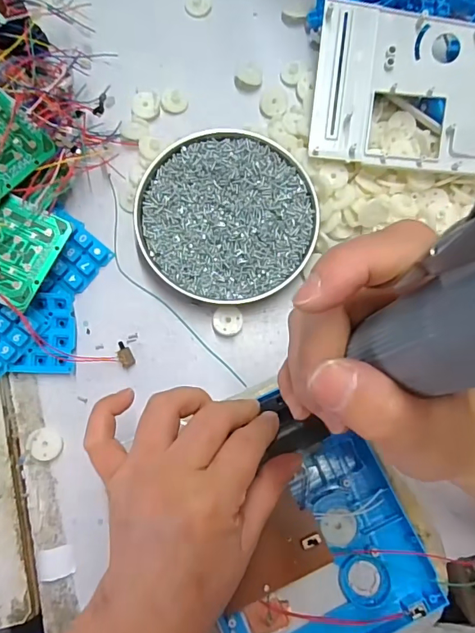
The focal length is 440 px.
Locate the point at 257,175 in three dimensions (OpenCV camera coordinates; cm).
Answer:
(1.5, -10.9, 35.2)

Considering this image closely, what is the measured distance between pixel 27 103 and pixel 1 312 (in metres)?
0.152

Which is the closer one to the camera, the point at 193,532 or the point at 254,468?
the point at 193,532

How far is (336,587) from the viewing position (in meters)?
0.279

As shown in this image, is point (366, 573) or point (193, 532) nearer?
point (193, 532)

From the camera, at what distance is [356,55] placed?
0.355 metres

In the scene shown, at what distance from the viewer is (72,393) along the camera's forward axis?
0.331 metres

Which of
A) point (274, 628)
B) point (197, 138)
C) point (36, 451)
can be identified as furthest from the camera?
point (197, 138)

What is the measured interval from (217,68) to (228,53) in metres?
0.019

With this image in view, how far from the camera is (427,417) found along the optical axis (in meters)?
0.138

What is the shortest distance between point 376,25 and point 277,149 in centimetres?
12.0

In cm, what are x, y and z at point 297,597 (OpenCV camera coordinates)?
(3.8, 18.1, 27.6)

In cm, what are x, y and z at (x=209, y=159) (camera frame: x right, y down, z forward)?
(-2.2, -12.2, 35.2)

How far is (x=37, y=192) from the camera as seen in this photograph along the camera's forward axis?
12.75 inches

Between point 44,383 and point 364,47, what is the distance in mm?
356

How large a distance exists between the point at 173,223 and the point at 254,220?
0.063 metres

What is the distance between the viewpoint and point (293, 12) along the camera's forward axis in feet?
1.330

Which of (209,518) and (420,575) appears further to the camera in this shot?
(420,575)

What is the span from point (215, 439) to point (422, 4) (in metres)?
0.385

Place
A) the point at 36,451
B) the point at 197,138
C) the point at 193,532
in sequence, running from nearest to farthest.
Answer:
1. the point at 193,532
2. the point at 36,451
3. the point at 197,138

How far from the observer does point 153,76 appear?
39.1cm

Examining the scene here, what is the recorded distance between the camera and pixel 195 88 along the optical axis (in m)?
0.391

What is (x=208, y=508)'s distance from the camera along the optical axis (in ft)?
0.657
